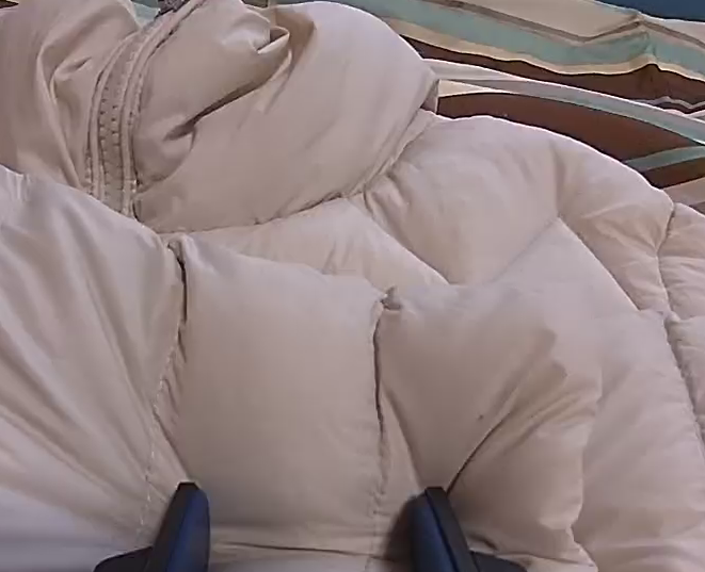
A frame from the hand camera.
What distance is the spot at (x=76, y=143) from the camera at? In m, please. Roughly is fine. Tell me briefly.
Along the camera's viewing axis, the spot at (x=76, y=143) is 0.16 meters out.

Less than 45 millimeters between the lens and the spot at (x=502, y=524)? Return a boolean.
false

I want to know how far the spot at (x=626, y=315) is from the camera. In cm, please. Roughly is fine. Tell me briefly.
Relative to the camera, the spot at (x=626, y=315) sits at a depth of 14 centimeters.

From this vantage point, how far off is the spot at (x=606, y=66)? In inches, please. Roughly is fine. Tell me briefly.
Along the camera's viewing axis, the spot at (x=606, y=66) is 27 inches out.

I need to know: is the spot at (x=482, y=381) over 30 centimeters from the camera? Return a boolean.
false

